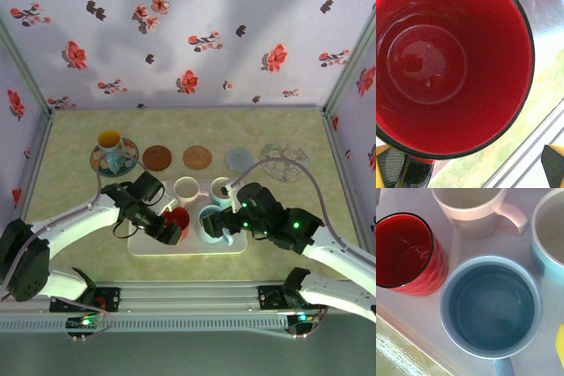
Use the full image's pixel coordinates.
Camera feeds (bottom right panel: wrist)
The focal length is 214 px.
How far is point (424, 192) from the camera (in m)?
0.355
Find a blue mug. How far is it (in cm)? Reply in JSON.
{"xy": [491, 306], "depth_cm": 26.1}
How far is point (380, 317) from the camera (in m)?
0.290
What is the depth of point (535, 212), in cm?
18.4
